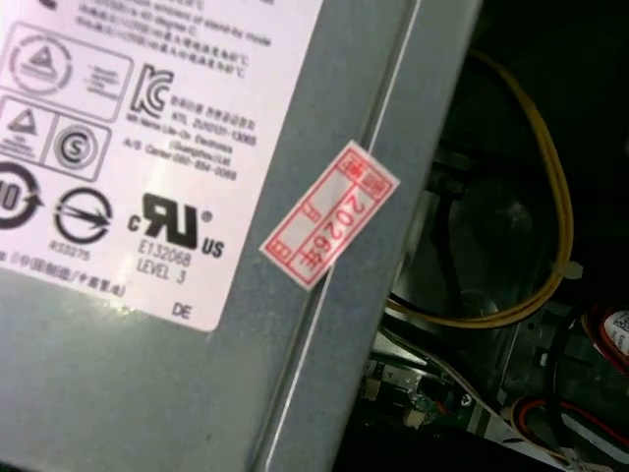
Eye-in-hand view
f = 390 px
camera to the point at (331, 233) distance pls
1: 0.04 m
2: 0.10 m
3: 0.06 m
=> 1
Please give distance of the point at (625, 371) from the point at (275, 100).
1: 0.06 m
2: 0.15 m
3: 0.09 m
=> 2
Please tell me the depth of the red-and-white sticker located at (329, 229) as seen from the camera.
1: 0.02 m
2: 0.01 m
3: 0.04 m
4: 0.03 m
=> 3
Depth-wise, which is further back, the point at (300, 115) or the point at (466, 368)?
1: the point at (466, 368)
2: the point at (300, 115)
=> 1
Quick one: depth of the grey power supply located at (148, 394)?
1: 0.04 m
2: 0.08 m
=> 1
